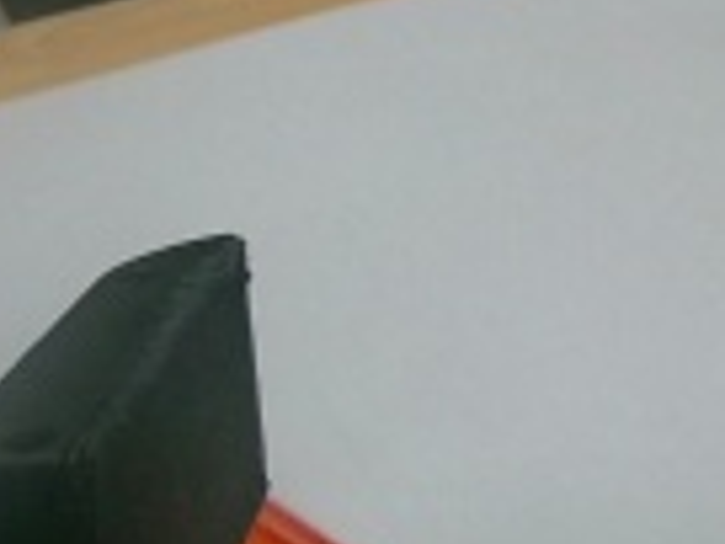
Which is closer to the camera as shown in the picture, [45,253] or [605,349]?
[605,349]

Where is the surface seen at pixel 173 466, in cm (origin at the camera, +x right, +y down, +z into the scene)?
(-1.3, 1.4, 8.7)

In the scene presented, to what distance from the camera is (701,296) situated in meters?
0.340

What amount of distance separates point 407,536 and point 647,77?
219mm

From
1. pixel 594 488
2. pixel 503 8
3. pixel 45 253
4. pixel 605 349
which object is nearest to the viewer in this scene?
pixel 594 488

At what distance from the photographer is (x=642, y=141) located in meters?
0.397

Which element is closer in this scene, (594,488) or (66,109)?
(594,488)

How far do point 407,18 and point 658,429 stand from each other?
21.4 centimetres

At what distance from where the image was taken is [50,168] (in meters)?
0.390

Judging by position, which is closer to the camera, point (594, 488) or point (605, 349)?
point (594, 488)

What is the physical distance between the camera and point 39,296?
0.348m

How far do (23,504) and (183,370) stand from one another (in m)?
0.019

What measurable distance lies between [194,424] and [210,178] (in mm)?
298

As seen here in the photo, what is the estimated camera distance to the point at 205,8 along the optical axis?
48.1 centimetres

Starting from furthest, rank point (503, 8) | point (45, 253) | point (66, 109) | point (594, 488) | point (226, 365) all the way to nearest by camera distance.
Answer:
point (503, 8) → point (66, 109) → point (45, 253) → point (594, 488) → point (226, 365)

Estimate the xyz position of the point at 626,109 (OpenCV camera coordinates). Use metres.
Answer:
(0.095, -0.058, 0.409)

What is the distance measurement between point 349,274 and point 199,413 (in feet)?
0.846

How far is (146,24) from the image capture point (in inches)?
18.60

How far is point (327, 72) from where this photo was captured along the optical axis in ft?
1.407

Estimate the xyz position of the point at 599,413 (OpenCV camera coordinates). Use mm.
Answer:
(65, 38, 308)

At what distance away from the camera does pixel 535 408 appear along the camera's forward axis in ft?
1.017

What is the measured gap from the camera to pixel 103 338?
9.0 cm

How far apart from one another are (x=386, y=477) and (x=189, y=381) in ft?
0.686
